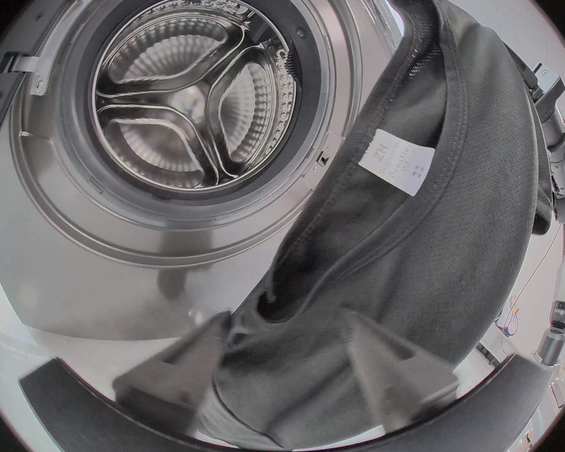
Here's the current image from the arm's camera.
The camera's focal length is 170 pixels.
<question>Guess how far pixel 257,85 is from the lens.</question>
<answer>0.383m.</answer>
<question>Tell me the distance from the viewpoint to pixel 247,73.</question>
<answer>0.351m.</answer>
<question>What is the distance between the camera and pixel 215,195?</question>
<answer>0.249m.</answer>
